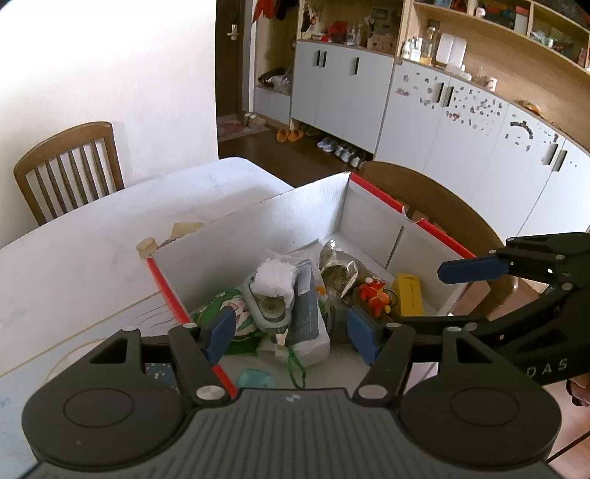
Range to the point at 324,98?

2.10 m

Depth to the point at 465,139, please.

1.39 m

need distance the point at 104,227 to the point at 465,139

1.84 m

nearer the camera? the point at 428,112 or the point at 406,156

the point at 428,112

Tell me the distance between the camera and the point at 367,245.

0.40 m

The point at 471,75 — depth?

1.33 m

Calculate the distance from the point at 367,245 to the point at 471,75.

1.88 m

